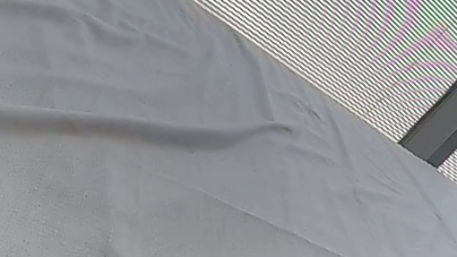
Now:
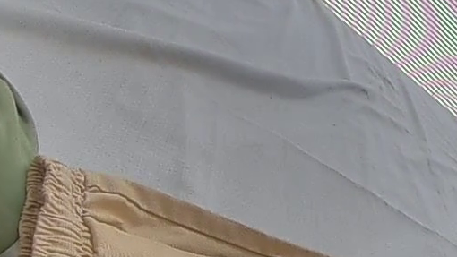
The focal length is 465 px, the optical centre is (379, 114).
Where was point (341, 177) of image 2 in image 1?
[268, 217]
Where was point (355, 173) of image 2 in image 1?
[282, 209]
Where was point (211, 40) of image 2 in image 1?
[136, 97]
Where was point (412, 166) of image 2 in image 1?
[344, 191]
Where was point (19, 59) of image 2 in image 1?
out of view
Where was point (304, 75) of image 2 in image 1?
[231, 116]
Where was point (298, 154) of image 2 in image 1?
[224, 200]
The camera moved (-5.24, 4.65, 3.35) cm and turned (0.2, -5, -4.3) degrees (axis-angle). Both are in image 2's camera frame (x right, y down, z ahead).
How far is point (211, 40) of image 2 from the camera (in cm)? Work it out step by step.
In image 1: (136, 97)
Lens distortion: too large to triangulate
Depth ≈ 51.7 cm
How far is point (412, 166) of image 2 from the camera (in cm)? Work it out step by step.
In image 1: (344, 191)
Lens distortion: small
Corrected for the turn = (344, 191) rotated by (-0.2, 5, 4.3) degrees = (379, 191)
Parallax in x = 379 - 412 = -33 px
Pixels from centre = 379 - 379 = 0 px
Depth = (focal length · move right - pixels from centre · move ahead) / parallax = (465 · (-5.24) - 0 · 3.35) / (-33) = (-2436.6 - 0) / (-33) = -2436.6 / (-33) = 73.8 cm
